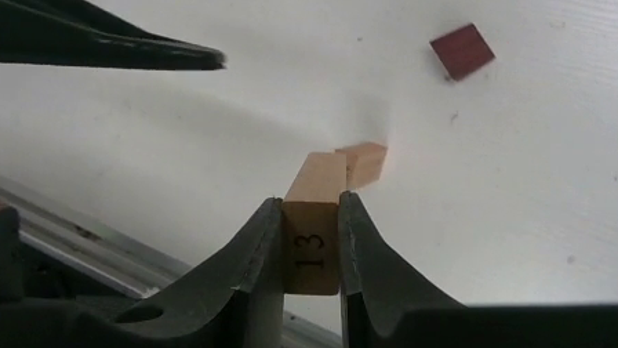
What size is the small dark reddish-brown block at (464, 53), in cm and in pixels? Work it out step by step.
True span ≈ 3.0 cm
Opposite edges: (452, 32), (475, 71)
Apparent span = sqrt((475 - 452)^2 + (71 - 32)^2) = 45 px
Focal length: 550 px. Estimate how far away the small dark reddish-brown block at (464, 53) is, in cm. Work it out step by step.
Distance from the camera = focal length * true span / apparent span = 550 * 3.0 / 45 = 36.7 cm
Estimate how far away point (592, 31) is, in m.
0.343
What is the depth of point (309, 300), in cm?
41.6
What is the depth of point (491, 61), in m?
0.364
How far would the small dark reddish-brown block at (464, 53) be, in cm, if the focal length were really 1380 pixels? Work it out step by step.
Distance from the camera = focal length * true span / apparent span = 1380 * 3.0 / 45 = 92.0 cm
